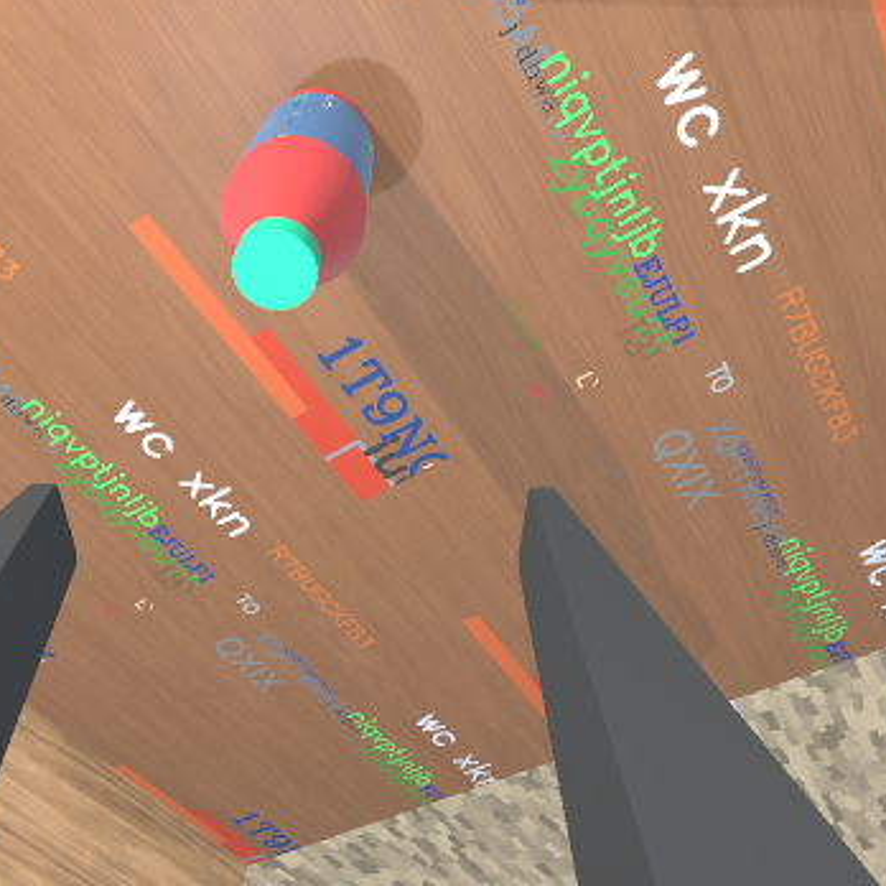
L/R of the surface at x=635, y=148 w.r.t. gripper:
right
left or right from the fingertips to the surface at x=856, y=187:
right
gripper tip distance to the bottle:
0.203 m
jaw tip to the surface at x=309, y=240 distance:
0.180 m
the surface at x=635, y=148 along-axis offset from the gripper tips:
0.340 m
